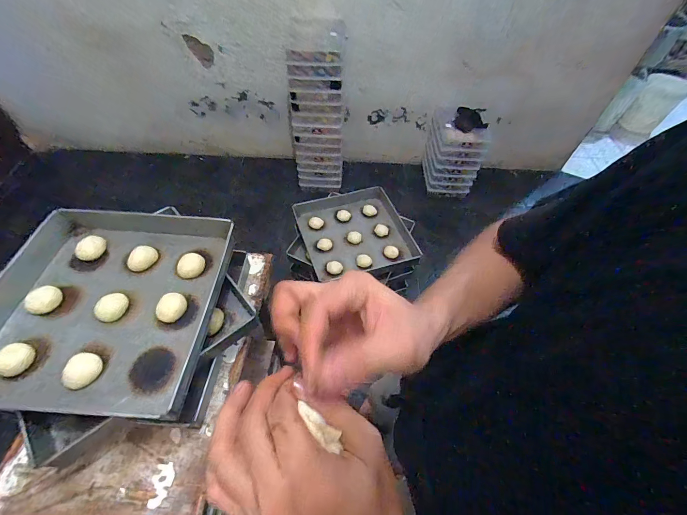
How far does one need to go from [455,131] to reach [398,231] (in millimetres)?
774

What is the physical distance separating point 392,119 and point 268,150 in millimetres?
909

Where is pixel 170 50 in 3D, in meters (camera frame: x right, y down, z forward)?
(-1.001, -1.199, 1.849)

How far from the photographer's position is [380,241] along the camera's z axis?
1306 mm

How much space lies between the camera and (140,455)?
61.5 cm

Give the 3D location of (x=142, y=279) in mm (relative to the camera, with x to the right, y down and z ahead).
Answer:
(-439, 48, 695)

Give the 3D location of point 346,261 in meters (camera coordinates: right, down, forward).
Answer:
(0.014, 0.016, 1.237)

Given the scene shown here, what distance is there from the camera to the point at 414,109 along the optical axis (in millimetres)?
1966

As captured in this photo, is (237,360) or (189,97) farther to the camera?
(189,97)

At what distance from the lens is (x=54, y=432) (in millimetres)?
563

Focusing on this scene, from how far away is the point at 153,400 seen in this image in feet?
1.859

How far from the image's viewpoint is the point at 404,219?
54.54 inches

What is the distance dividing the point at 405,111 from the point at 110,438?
203.7cm

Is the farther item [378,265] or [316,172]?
[316,172]

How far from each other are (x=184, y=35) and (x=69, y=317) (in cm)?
180.7

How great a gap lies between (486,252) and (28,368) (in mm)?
801

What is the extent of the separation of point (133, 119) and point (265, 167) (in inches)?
41.75

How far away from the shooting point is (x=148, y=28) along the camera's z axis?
170.4 centimetres

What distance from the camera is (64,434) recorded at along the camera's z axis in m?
0.571

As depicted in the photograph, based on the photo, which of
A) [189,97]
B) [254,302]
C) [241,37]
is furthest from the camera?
[189,97]

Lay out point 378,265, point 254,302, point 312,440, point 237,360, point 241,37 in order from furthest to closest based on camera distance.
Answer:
point 241,37, point 378,265, point 254,302, point 237,360, point 312,440

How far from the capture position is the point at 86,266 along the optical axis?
73.2 cm

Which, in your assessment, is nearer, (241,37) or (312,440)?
(312,440)
